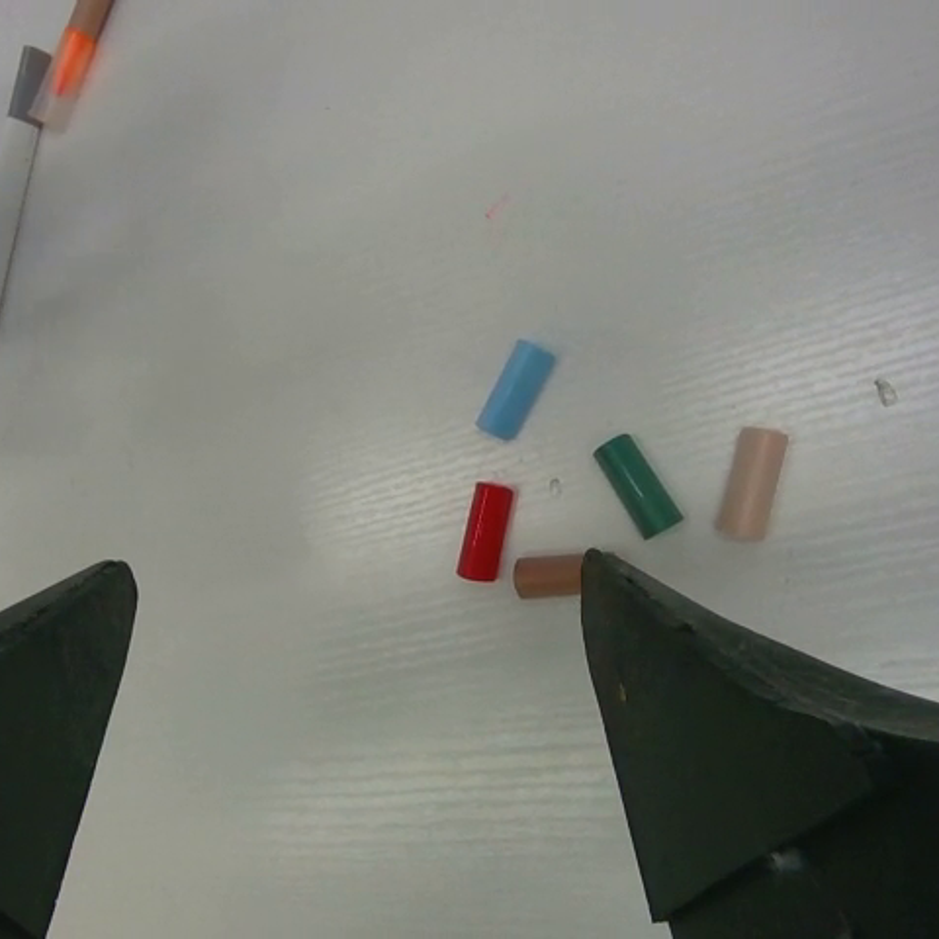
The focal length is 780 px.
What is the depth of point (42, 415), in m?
0.324
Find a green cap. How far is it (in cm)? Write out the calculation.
Position in the image: (640, 490)
Edges: (609, 443), (664, 528)
Span in the image = sqrt((664 - 609)**2 + (528 - 443)**2) = 101 px
Real span ~ 2.9 cm
Distance = focal length * real span / span in the image = 780 * 2.9 / 101 = 22.4 cm
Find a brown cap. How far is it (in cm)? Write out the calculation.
Position in the image: (744, 513)
Edges: (738, 539), (764, 429)
Span in the image = sqrt((764 - 738)**2 + (539 - 429)**2) = 113 px
Real span ~ 3.1 cm
Distance = focal length * real span / span in the image = 780 * 3.1 / 113 = 21.4 cm
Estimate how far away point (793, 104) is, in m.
0.215
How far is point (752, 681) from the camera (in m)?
0.085
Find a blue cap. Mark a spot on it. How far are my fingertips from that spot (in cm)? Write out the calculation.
Where the fingertips would meet: pixel (353, 574), depth ~ 14.9 cm
Blue cap: pixel (527, 370), depth ~ 23.6 cm
Forward = object depth - fingertip depth = 23.6 - 14.9 = 8.7 cm
Right of the fingertips ~ 5.0 cm
Down from the fingertips ~ -5.1 cm
Distance = sqrt(forward**2 + right**2 + down**2) = sqrt(8.7**2 + 5.0**2 + (-5.1)**2) = 11.3 cm
